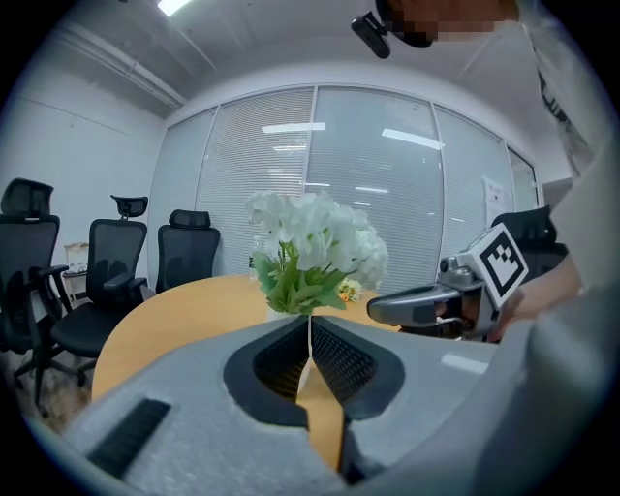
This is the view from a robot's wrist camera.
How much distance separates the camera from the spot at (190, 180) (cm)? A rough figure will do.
It's about 120 centimeters away.
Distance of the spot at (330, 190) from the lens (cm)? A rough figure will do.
Roughly 102 centimeters from the viewpoint.
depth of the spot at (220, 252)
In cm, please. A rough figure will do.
It's roughly 119 centimeters from the lens.
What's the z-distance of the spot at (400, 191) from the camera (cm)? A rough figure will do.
Approximately 94 centimeters.
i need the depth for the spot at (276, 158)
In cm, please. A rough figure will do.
Its depth is about 107 centimeters.
